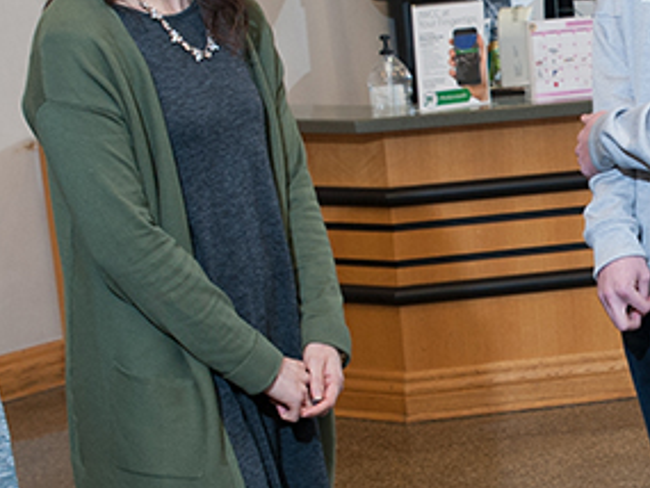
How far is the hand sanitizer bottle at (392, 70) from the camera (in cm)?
567.2
